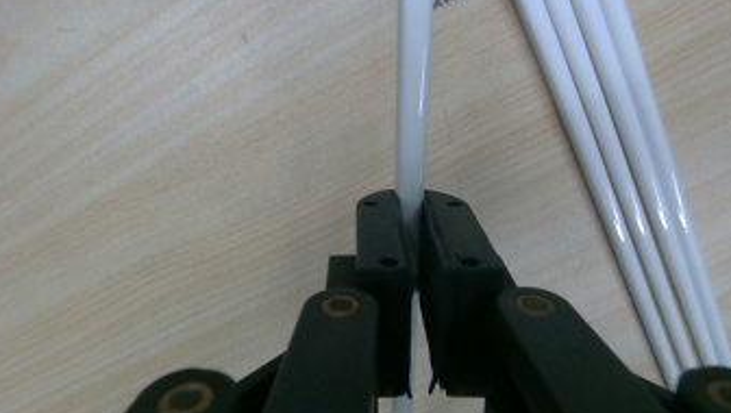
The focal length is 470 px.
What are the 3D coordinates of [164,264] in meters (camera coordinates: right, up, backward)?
(-0.064, -0.018, -0.151)

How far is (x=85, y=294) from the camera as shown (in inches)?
6.03

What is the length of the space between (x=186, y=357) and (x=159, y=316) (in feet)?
0.055

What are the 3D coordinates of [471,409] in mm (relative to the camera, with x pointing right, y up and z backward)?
(37, -71, -164)

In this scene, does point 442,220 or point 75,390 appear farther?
point 75,390

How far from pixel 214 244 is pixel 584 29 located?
12.7 cm

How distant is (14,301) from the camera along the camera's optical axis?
0.503 feet

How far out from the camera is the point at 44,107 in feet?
0.459

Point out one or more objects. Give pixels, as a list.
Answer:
- single white chopstick (412, 79)

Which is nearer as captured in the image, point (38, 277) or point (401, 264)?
point (401, 264)

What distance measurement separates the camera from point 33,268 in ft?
0.495

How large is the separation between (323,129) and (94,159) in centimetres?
7.0

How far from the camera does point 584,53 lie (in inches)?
5.22

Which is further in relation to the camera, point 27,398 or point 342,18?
point 27,398

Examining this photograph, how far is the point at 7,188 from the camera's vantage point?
5.71 inches

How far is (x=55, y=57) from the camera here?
0.448ft

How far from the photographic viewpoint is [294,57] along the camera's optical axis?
137 mm
